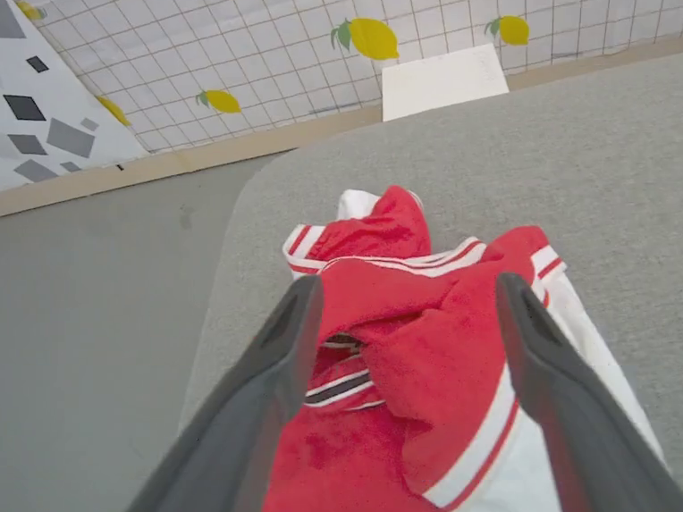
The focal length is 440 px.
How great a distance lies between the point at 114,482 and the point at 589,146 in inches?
31.18

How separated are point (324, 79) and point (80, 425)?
77.1cm

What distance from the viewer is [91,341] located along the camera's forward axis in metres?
0.896

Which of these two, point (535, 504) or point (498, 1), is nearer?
point (535, 504)

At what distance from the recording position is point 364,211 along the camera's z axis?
28.0 cm

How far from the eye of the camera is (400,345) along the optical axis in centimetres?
16.9

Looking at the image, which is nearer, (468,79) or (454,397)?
(454,397)

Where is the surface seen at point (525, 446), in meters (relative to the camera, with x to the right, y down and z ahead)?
(0.073, 0.076, 0.166)

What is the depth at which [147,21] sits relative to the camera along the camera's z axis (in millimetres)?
806

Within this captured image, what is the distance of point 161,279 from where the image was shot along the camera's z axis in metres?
0.930

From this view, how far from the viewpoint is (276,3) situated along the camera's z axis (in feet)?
2.511

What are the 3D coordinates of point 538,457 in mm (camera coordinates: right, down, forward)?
(79, 81, 166)

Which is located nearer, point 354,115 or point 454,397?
point 454,397

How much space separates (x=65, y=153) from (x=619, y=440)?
124.3 cm

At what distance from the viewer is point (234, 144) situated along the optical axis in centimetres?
101.9

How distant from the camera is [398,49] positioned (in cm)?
81.7

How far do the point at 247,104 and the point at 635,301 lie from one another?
34.19 inches
